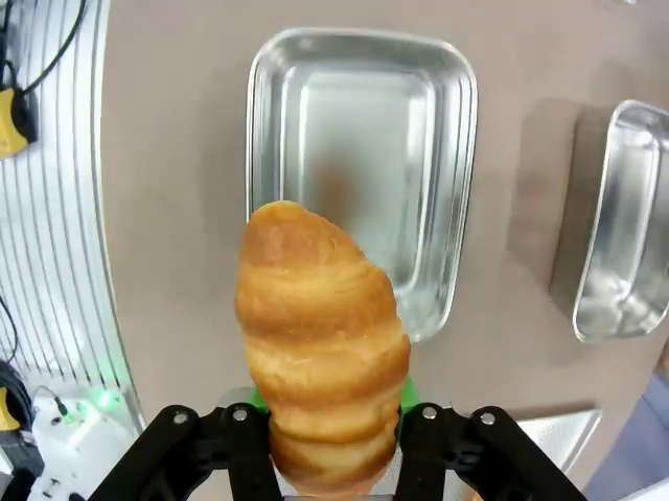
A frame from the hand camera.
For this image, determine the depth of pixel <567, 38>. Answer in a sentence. The depth is 0.221m.
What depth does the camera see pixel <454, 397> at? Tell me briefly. 0.331m from the camera.
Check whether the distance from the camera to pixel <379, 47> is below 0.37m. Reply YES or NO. YES
